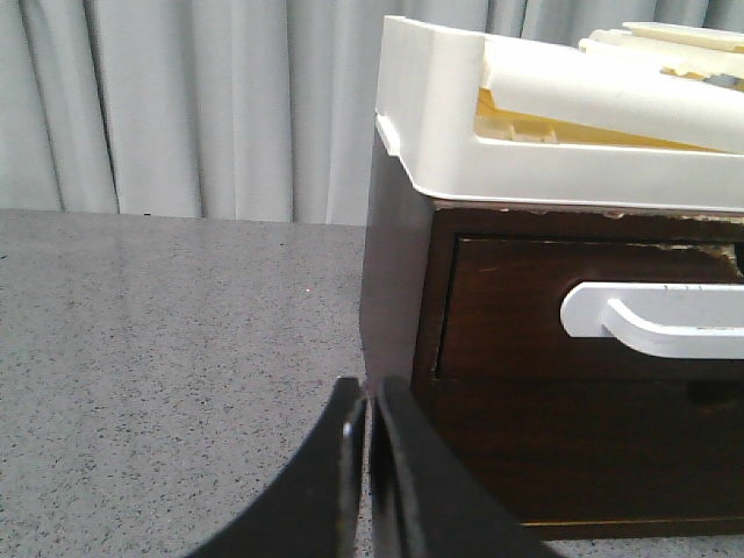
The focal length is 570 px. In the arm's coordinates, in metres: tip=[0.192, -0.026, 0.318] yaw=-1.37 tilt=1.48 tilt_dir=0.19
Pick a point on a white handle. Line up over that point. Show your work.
White handle: pixel (672, 320)
Spot straight below the gripper: below the picture
Gap right in the picture ≈ 0.155 m
Gap up in the picture ≈ 0.150 m
Picture right, in the arm's axes = (cos(yaw), sin(yaw)) = (cos(-1.37), sin(-1.37)) = (0.199, -0.980)
Picture up, in the arm's axes = (-sin(yaw), cos(yaw)) = (0.980, 0.199)
Move = gap right × picture right + gap up × picture up = 0.155 × (0.199, -0.980) + 0.150 × (0.980, 0.199) = (0.178, -0.122) m
New position = tip + move = (0.192, -0.026) + (0.178, -0.122) = (0.370, -0.148) m
Distance to move = √(0.178² + (-0.122)²) = 0.216 m
Lined up to begin with (within 0.02 m)? 0.216 ≥ 0.02, so no
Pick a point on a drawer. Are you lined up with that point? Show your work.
Drawer: pixel (509, 284)
Spot straight below the gripper: below the picture
Gap right in the picture ≈ 0.073 m
Gap up in the picture ≈ 0.153 m
Picture right, in the arm's axes = (cos(yaw), sin(yaw)) = (cos(-1.37), sin(-1.37)) = (0.199, -0.980)
Picture up, in the arm's axes = (-sin(yaw), cos(yaw)) = (0.980, 0.199)
Move = gap right × picture right + gap up × picture up = 0.073 × (0.199, -0.980) + 0.153 × (0.980, 0.199) = (0.164, -0.041) m
New position = tip + move = (0.192, -0.026) + (0.164, -0.041) = (0.356, -0.067) m
Distance to move = √(0.164² + (-0.041)²) = 0.169 m
Lined up (within 0.02 m)? 0.169 ≥ 0.02, so no
